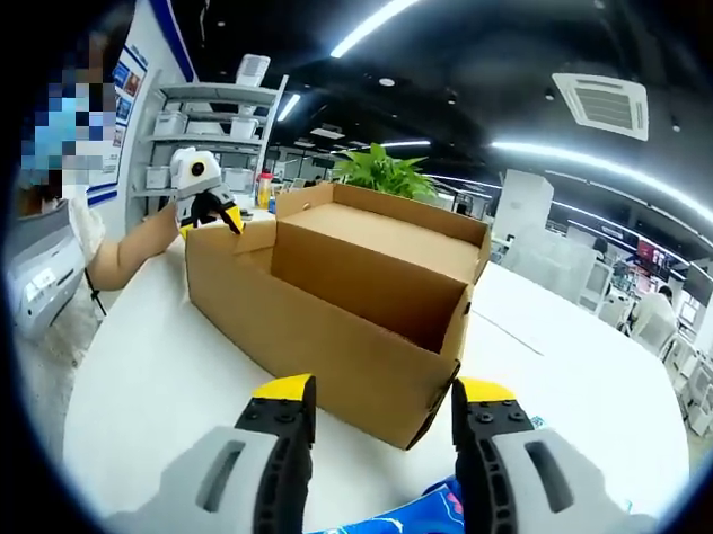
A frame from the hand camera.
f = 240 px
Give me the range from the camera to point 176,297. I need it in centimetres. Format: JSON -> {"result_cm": 24.6}
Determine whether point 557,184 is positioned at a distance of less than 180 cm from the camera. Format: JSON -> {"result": false}
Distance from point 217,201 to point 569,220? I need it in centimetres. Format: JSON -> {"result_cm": 644.8}
